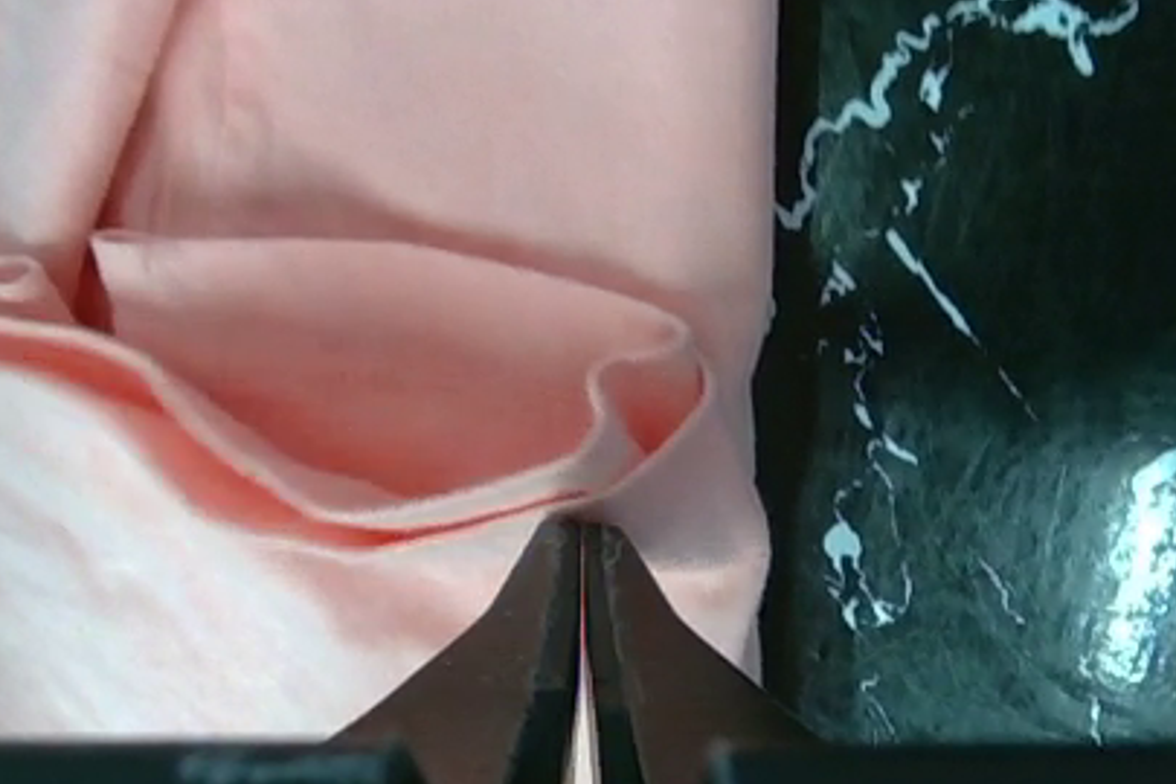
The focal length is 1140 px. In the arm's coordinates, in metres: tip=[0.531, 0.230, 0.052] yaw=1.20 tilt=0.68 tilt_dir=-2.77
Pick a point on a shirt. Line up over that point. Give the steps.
Shirt: at (437, 65)
Where the gripper would land: (613, 512)
Error right in the image ~ -0.037 m
Error up in the image ~ 0.057 m
Image right, in the arm's axes = (cos(yaw), sin(yaw)) = (cos(1.20), sin(1.20)) = (0.362, 0.932)
Image up, in the arm's axes = (-sin(yaw), cos(yaw)) = (-0.932, 0.362)
Move = error right * image right + error up * image up = -0.037 * (0.362, 0.932) + 0.057 * (-0.932, 0.362) = (-0.067, -0.014) m
New position = tip + move = (0.531, 0.230) + (-0.067, -0.014) = (0.464, 0.216) m
Distance to move = sqrt((-0.067)**2 + (-0.014)**2) = 0.068 m
Lined up before moving (within 0.02 m)? 0.068 >= 0.02, so no
